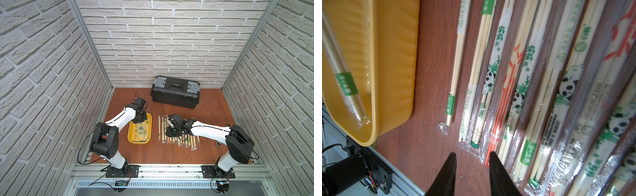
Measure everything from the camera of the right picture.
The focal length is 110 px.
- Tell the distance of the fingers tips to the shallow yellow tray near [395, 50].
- Around 14.7cm.
